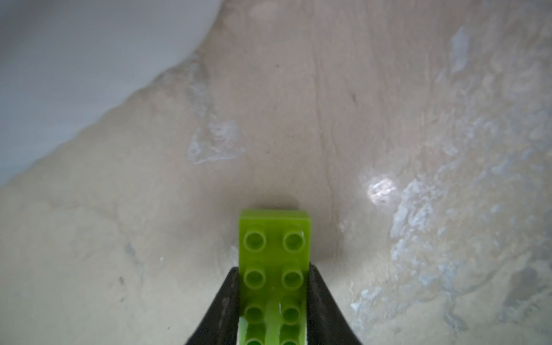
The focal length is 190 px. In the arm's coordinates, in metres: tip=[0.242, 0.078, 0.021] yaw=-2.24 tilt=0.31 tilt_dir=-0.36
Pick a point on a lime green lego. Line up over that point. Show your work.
Lime green lego: at (274, 233)
Spot straight below the gripper: (274, 281)
Offset right in the picture ≈ 0.002 m
Offset up in the picture ≈ 0.027 m
Picture right, in the arm's axes = (cos(yaw), sin(yaw)) = (cos(-2.24), sin(-2.24)) = (-0.620, -0.784)
Picture up, in the arm's axes = (-sin(yaw), cos(yaw)) = (0.784, -0.620)
Move = offset right × picture right + offset up × picture up = 0.002 × (-0.620, -0.784) + 0.027 × (0.784, -0.620) = (0.020, -0.018) m
Target = tip + move = (0.242, 0.078) + (0.020, -0.018) = (0.262, 0.060) m
Length of the move = √(0.020² + (-0.018)²) = 0.027 m
Lined up already (within 0.02 m)? 0.027 ≥ 0.02, so no
